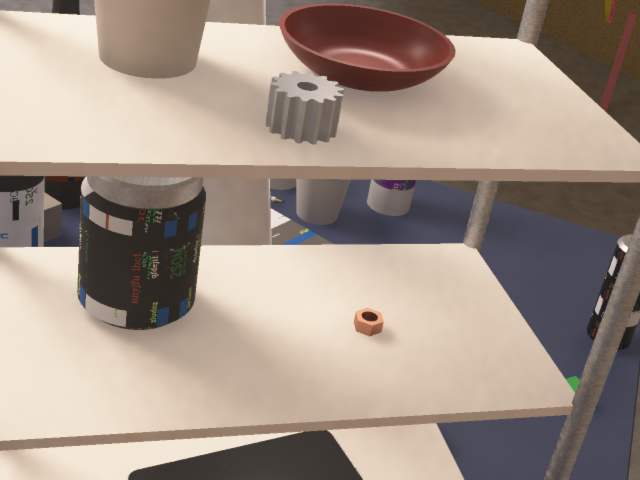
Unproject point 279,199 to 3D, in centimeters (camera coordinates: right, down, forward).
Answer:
(-5.5, -5.5, 139.4)

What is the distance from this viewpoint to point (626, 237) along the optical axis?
117.9cm

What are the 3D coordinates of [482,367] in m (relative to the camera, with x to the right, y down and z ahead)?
(0.097, 0.076, 0.619)

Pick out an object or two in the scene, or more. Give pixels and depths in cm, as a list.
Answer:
- nut (368, 322): 62.5 cm
- jar (139, 248): 56.2 cm

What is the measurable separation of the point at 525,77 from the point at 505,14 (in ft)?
15.631

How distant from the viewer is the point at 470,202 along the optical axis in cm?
148.4

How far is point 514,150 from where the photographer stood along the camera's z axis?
51.5 cm

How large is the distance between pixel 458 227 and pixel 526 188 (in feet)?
7.288

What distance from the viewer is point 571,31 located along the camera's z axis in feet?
16.078

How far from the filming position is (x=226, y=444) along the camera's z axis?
753mm

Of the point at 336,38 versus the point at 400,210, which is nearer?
the point at 336,38

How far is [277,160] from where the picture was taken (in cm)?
46.7

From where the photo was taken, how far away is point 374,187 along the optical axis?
1409mm

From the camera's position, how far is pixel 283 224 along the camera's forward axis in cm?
132.2

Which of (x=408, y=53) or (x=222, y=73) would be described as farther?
(x=408, y=53)

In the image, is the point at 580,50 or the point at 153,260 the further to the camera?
the point at 580,50

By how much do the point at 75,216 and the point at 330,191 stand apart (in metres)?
0.323

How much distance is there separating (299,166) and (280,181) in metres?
0.959
